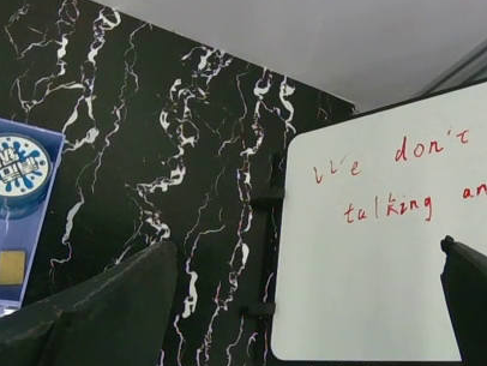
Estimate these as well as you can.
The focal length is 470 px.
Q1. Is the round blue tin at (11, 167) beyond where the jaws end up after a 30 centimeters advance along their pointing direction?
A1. No.

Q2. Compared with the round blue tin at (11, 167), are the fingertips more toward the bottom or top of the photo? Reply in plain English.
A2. The fingertips are closer to the bottom edge than the round blue tin at (11, 167).

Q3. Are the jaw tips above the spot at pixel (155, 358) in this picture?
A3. Yes.

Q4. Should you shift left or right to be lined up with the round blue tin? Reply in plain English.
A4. Should be left.

